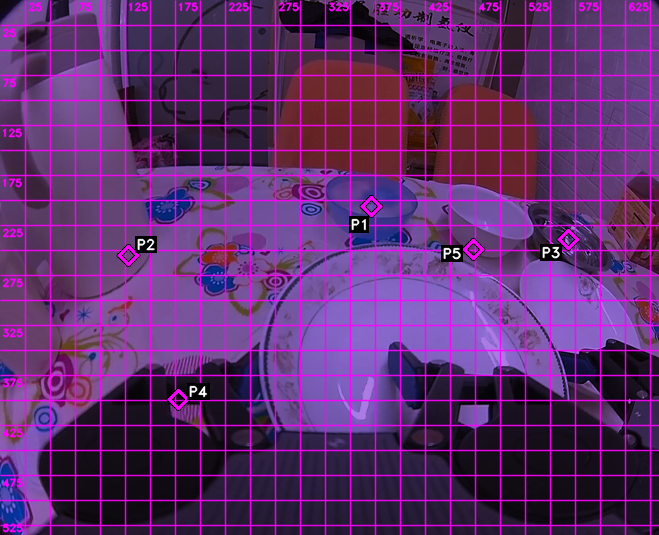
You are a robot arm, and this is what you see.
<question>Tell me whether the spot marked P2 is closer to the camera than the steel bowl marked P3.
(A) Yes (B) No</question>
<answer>A</answer>
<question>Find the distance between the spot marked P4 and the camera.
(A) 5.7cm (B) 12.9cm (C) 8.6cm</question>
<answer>C</answer>
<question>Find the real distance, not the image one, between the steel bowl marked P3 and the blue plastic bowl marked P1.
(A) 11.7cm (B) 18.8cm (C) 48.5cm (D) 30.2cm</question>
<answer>D</answer>
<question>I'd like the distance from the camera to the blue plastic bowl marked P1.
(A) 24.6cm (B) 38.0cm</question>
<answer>B</answer>
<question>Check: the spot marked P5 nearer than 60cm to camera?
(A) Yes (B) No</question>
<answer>A</answer>
